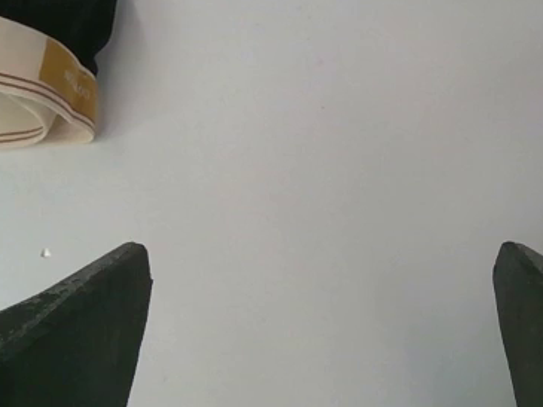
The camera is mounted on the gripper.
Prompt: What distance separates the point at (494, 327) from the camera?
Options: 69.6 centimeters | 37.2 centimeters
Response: 37.2 centimeters

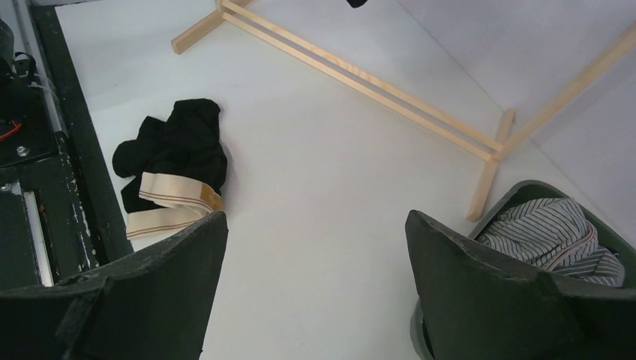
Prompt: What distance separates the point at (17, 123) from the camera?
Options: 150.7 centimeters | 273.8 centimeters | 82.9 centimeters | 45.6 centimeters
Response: 45.6 centimeters

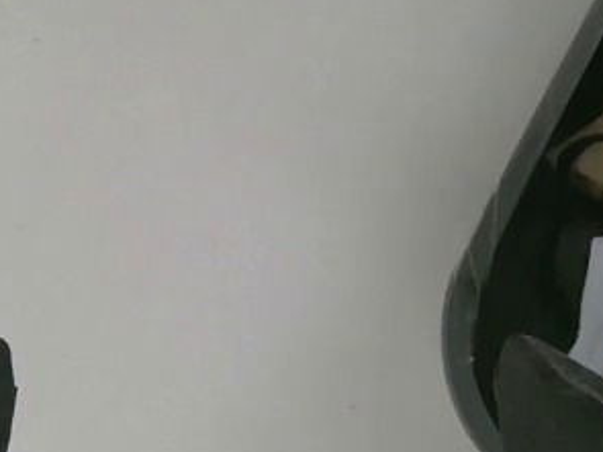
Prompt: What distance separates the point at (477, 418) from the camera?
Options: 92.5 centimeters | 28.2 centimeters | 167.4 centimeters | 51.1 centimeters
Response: 28.2 centimeters

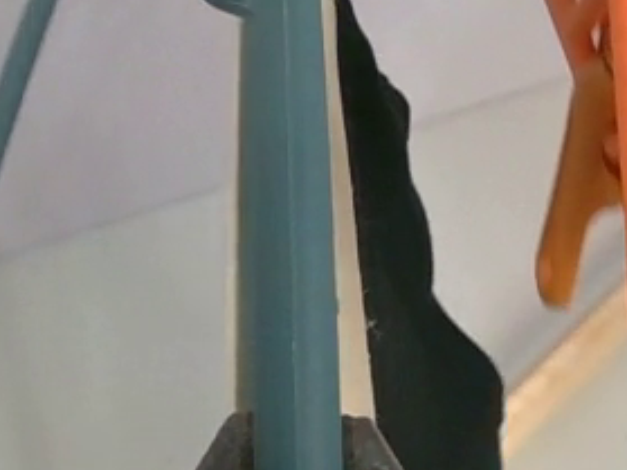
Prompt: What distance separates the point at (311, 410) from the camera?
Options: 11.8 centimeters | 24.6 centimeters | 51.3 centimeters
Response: 11.8 centimeters

